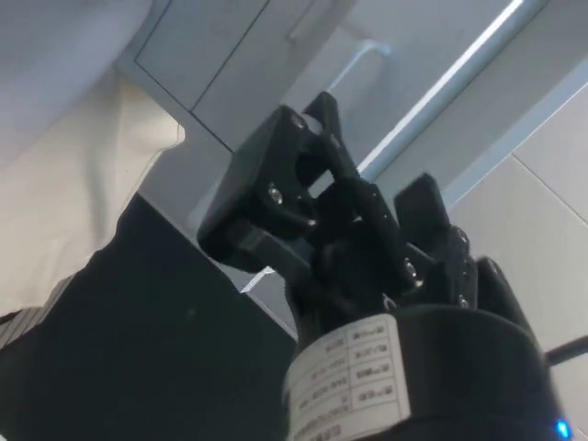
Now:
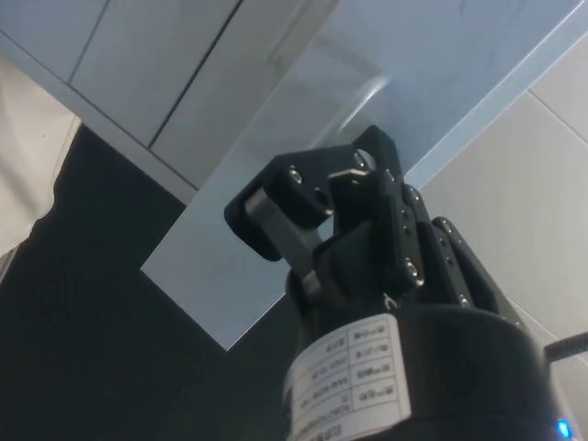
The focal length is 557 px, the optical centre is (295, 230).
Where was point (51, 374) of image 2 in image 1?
[87, 399]
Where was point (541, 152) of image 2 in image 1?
[543, 227]
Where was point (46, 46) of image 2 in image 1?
[177, 82]
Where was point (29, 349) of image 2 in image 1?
[69, 374]
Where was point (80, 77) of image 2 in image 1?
[200, 107]
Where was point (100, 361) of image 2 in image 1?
[131, 392]
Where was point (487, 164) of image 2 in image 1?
[493, 235]
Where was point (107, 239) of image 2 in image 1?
[144, 281]
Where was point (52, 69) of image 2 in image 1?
[179, 100]
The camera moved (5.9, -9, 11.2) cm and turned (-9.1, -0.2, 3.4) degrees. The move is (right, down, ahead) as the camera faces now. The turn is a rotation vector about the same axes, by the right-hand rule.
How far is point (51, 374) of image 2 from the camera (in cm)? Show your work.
In image 1: (87, 399)
Lens distortion: small
Corrected for the turn = (87, 399) rotated by (9.1, 0.2, -3.4) degrees = (104, 317)
Disparity in y = 317 - 374 = -57 px
Pixels from centre = 317 - 230 = 87 px
Depth = (focal length * move down - pixels from centre * move ahead) / disparity = (557 * (-9) - 87 * 11.2) / (-57) = (-5013 - 974.4) / (-57) = -5987.4 / (-57) = 105.0 cm
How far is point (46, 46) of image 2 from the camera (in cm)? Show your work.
In image 1: (177, 82)
Lens distortion: small
Corrected for the turn = (177, 82) rotated by (9.1, 0.2, -3.4) degrees = (161, -10)
Disparity in x = 161 - 46 = 115 px
Pixels from centre = 161 - 295 = -134 px
Depth = (focal length * move right - pixels from centre * move ahead) / disparity = (557 * 5.9 - (-134) * 11.2) / 115 = (3286.3 - (-1500.8)) / 115 = 4787.1 / 115 = 41.6 cm
